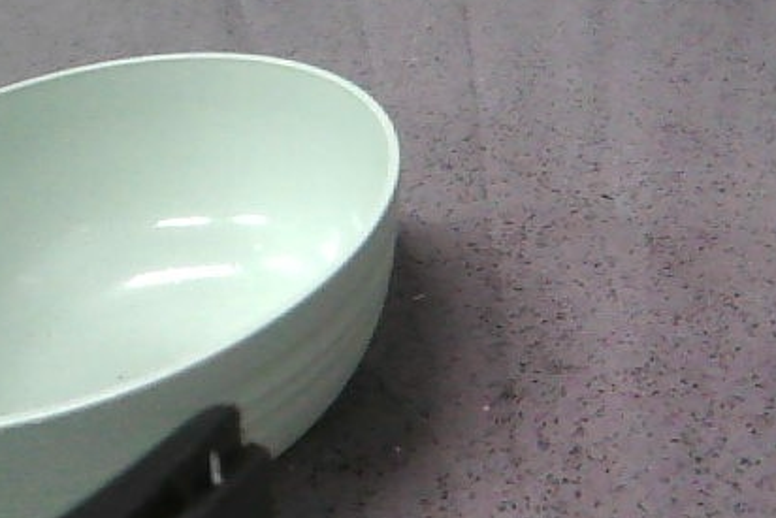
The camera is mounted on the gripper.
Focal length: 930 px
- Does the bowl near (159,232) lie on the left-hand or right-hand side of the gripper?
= left
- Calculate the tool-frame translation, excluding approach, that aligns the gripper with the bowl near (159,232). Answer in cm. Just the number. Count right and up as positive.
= -15.3, -7.3
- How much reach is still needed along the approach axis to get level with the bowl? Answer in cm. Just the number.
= 26.0
